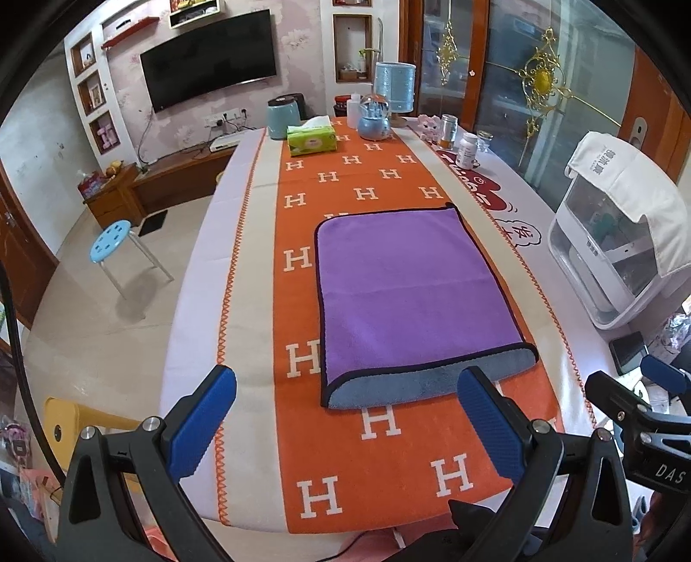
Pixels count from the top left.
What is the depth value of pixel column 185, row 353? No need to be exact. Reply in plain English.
Its depth is about 33 centimetres.

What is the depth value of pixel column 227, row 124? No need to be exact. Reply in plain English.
Its depth is about 179 centimetres.

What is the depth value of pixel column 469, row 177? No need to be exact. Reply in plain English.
Its depth is about 61 centimetres.

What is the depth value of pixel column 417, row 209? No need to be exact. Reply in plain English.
Its depth is about 50 centimetres.

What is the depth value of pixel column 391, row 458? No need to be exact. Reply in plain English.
Its depth is about 25 centimetres.

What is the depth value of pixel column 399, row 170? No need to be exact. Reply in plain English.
Its depth is about 61 centimetres.

